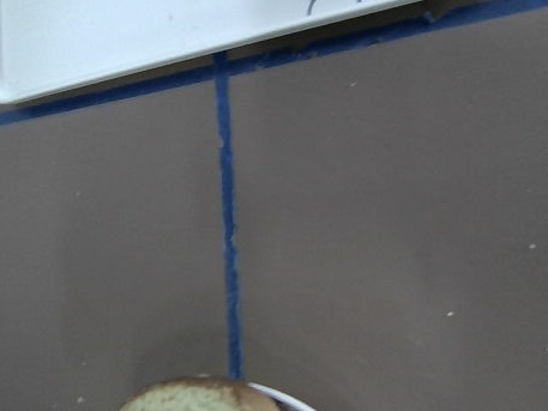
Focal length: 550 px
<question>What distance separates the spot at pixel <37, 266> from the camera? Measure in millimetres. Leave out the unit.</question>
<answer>406</answer>
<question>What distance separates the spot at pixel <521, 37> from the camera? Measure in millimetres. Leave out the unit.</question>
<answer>271</answer>
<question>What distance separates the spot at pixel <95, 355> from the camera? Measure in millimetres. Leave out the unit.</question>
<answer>380</answer>
